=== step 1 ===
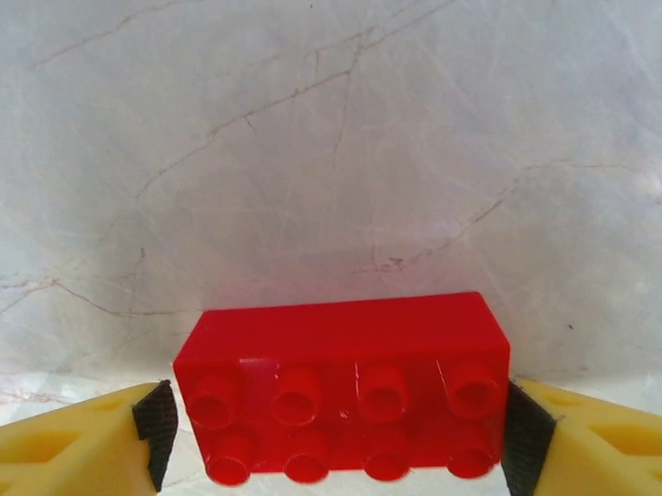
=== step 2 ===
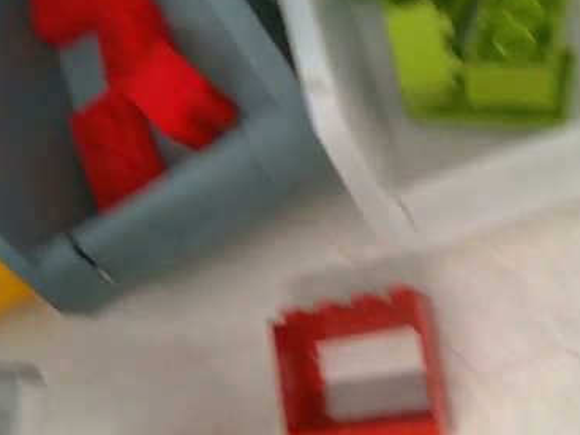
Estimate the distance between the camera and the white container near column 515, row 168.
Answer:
Approximately 21.8 cm.
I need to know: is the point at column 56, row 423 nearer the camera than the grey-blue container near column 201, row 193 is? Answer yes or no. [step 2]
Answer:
No.
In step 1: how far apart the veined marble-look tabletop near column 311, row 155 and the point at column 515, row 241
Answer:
About 4.5 cm apart.
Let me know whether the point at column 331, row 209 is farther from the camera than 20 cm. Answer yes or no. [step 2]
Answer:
Yes.
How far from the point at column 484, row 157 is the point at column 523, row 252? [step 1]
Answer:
Close to 2.3 cm.
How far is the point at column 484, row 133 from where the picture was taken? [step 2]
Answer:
Roughly 26.6 cm from the viewpoint.
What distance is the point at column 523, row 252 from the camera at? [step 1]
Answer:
The camera is 8.5 cm from the point at column 523, row 252.
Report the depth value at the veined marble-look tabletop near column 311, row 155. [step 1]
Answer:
Depth: 7.9 cm.
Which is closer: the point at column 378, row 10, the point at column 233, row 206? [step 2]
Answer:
Should be the point at column 233, row 206.
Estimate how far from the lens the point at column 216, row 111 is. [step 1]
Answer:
I'd estimate 7.6 cm.
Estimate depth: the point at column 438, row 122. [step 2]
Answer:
The point at column 438, row 122 sits about 26.4 cm away.
